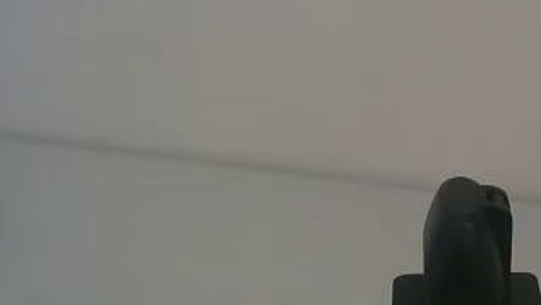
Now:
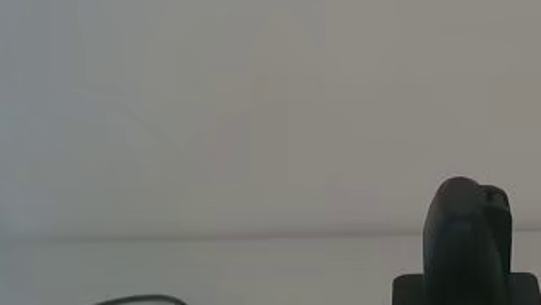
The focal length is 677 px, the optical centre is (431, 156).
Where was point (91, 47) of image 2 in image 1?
out of view
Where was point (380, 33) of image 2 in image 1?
out of view
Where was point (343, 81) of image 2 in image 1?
[238, 10]
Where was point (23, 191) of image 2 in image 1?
out of view
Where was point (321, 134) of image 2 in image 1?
[206, 59]
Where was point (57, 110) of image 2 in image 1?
out of view
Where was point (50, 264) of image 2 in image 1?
out of view
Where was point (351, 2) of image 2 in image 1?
out of view
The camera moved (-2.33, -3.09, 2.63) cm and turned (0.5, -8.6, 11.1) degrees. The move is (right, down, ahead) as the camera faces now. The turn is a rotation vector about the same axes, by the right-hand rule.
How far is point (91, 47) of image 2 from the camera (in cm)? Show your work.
Match in image 1: out of view, so can't triangulate
Depth ~ 59.6 cm
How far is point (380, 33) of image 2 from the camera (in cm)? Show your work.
Match in image 1: out of view, so can't triangulate
Depth ~ 53.8 cm
